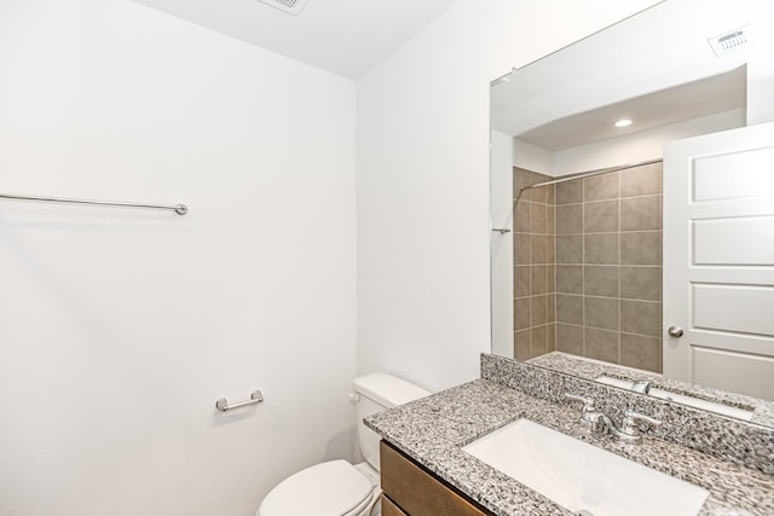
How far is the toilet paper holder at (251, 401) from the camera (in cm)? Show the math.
Edges: (215, 407), (263, 396)
Actual size ≈ 21.0 cm
Size in pixels = √((263 − 215)² + (407 − 396)²) = 49 px
Focal length ≈ 360 px
Depth = focal length × actual size ÷ size in pixels = 360 × 21.0 ÷ 49 = 154.3 cm
